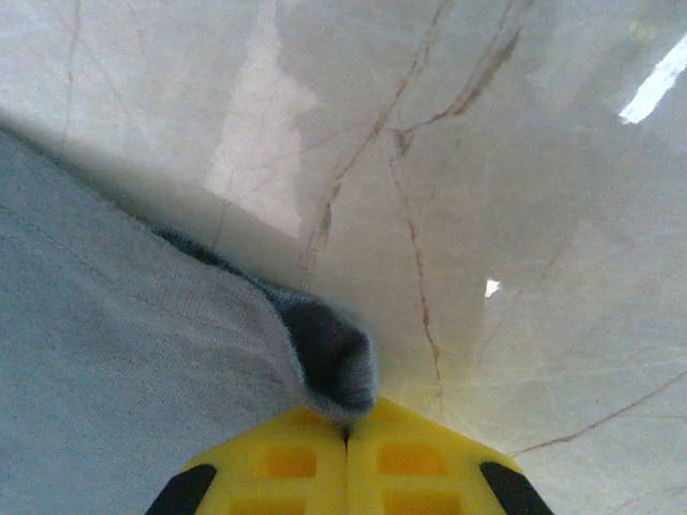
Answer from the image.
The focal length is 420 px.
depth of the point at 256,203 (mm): 70
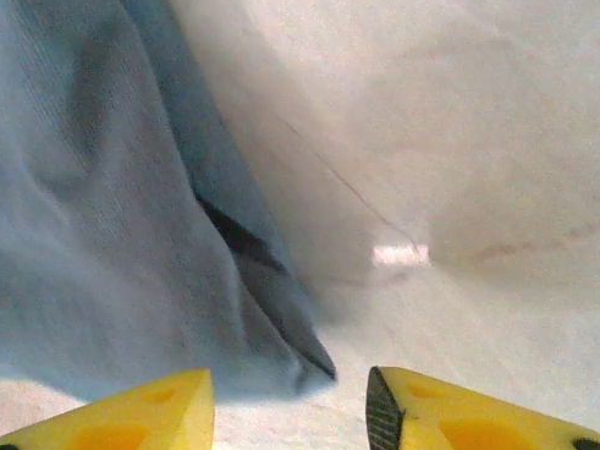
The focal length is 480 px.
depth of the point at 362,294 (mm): 117
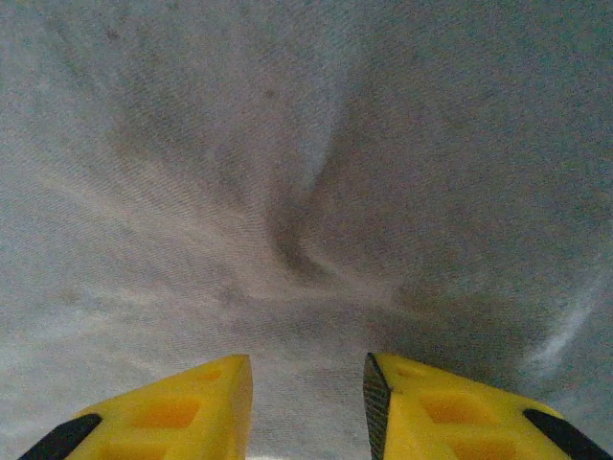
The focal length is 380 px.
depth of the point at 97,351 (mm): 142
